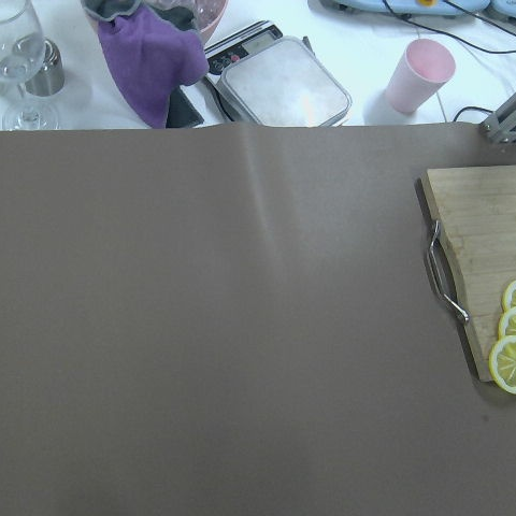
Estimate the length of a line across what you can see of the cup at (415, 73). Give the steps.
Physical span ≈ 6.6 cm
Opposite edges: (401, 59), (434, 93)
Apparent span = √((434 − 401)² + (93 − 59)²) = 47 px
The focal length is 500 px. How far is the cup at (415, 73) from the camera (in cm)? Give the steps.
Depth = focal length × physical span ÷ apparent span = 500 × 6.6 ÷ 47 = 70.2 cm
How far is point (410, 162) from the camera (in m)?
0.59
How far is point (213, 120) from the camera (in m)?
0.69
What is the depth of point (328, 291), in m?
0.52
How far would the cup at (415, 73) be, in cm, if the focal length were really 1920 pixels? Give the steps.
Depth = focal length × physical span ÷ apparent span = 1920 × 6.6 ÷ 47 = 269.6 cm
